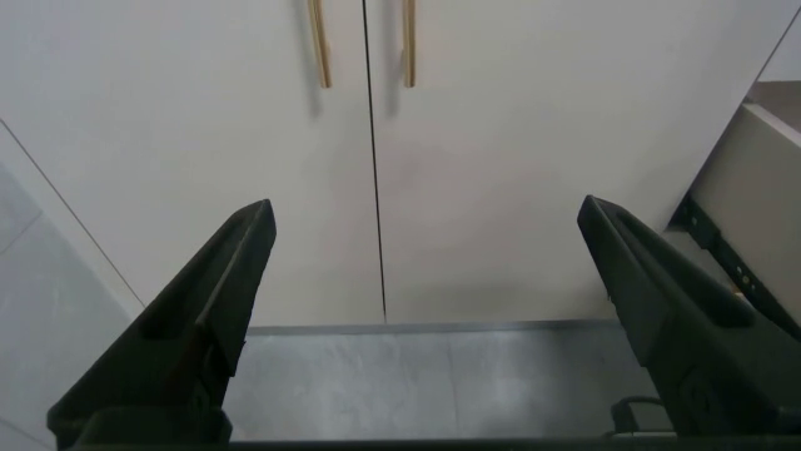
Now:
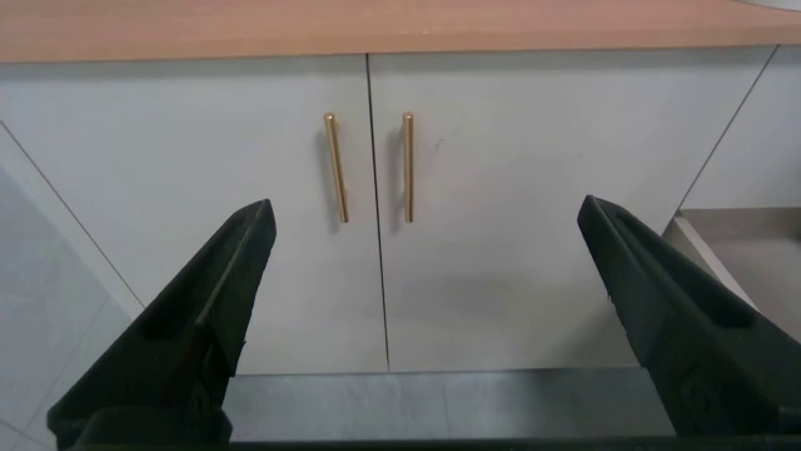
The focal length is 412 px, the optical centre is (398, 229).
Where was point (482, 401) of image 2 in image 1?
[493, 361]
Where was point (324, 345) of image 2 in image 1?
[309, 285]
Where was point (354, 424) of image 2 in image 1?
[347, 386]
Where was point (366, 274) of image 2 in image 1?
[356, 181]
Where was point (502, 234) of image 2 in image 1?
[525, 121]
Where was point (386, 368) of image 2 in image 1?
[382, 320]
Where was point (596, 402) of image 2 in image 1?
[623, 361]
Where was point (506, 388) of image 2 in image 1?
[520, 347]
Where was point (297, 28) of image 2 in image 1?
out of view
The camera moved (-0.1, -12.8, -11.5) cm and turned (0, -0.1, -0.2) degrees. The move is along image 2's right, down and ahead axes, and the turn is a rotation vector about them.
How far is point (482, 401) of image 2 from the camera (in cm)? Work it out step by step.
In image 1: (493, 361)
Lens distortion: small
Without the rotation = (493, 361) rotated by (0, 0.1, 0.2) degrees = (493, 361)
Shift in y = 361 - 401 = -40 px
Pixels from centre = 361 - 229 = 132 px
Depth = (focal length · move down - pixels from centre · move ahead) / shift = (412 · (-12.8) - 132 · (-11.5)) / (-40) = (-5273.6 - (-1518)) / (-40) = -3755.6 / (-40) = 93.9 cm
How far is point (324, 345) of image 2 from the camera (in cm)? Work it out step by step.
In image 1: (309, 285)
Lens distortion: small
Without the rotation = (309, 285) rotated by (0, 0.1, 0.2) degrees = (310, 285)
Shift in y = 285 - 345 = -60 px
Pixels from centre = 285 - 229 = 56 px
Depth = (focal length · move down - pixels from centre · move ahead) / shift = (412 · (-12.8) - 56 · (-11.5)) / (-60) = (-5273.6 - (-644)) / (-60) = -4629.6 / (-60) = 77.2 cm
